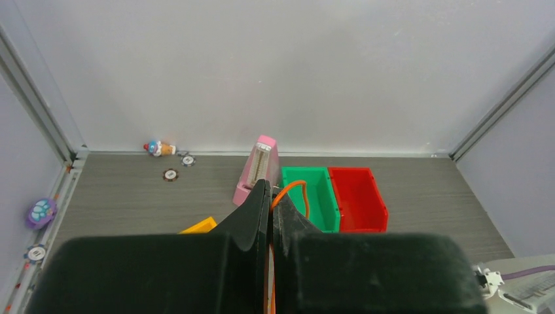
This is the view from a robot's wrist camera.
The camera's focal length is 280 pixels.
Is the spot at (104, 53) more than 0.41 meters from where the picture was taken? Answer yes or no.
Yes.
Is the spot at (230, 220) more than 0.04 meters from where the picture was taken? Answer yes or no.
Yes.
Is the spot at (207, 70) more than 1.2 meters from where the picture was taken? Answer yes or no.
No.
Is the spot at (73, 12) more than 0.79 meters from where the picture was taken? Answer yes or no.
No.
Is the spot at (36, 208) more than 1.4 meters from where the picture was taken? Answer yes or no.
No.
Is the spot at (417, 209) more than 0.3 meters from where the picture was taken? Answer yes or no.
Yes.
quick q: the spot at (528, 97) under 2 meters from the cam? Answer yes or no.
Yes.
Length of the straight line joining the spot at (207, 70) and the spot at (417, 209) in metres?
Roughly 0.662 meters.
